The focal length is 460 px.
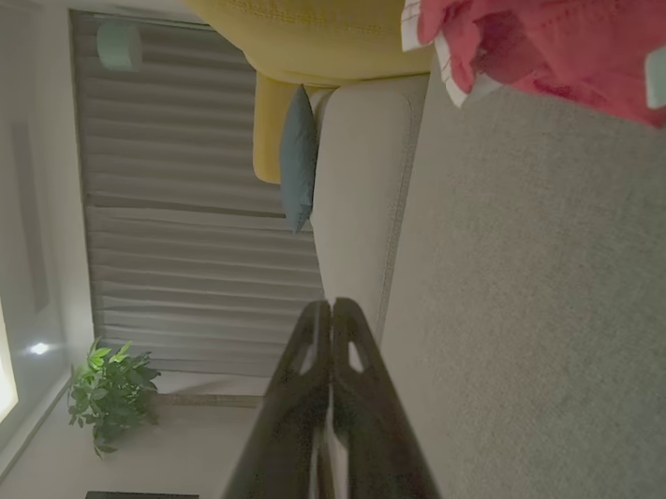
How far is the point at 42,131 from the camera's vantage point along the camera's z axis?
142.62 inches

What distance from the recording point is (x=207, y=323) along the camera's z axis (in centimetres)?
426.3

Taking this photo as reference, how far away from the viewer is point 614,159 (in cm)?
16.7

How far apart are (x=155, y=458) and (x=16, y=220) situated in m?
2.057

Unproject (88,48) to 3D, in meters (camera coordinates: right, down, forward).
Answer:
(-1.852, -1.526, 3.520)

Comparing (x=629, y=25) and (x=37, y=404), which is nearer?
(x=629, y=25)

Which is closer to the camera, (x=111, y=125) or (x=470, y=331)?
(x=470, y=331)

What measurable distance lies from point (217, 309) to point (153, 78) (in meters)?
2.007

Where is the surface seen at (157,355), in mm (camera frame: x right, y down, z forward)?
(-1664, 1007, 4295)

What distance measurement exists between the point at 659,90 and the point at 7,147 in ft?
13.122

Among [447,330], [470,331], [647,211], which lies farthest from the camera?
[447,330]

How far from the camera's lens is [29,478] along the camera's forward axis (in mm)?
3051

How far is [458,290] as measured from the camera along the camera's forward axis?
0.912ft

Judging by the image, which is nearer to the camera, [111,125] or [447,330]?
[447,330]

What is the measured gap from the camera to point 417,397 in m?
0.327

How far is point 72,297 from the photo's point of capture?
13.263ft

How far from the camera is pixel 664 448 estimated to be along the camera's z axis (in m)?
0.139

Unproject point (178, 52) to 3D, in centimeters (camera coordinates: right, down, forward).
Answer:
(-117.9, -149.8, 357.2)

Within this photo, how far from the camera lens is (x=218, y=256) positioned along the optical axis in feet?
13.347

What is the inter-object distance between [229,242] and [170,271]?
0.600 meters

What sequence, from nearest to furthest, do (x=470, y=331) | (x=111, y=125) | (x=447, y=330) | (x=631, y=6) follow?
(x=631, y=6)
(x=470, y=331)
(x=447, y=330)
(x=111, y=125)

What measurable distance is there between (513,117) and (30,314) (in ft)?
14.113

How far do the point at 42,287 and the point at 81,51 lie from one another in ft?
6.331
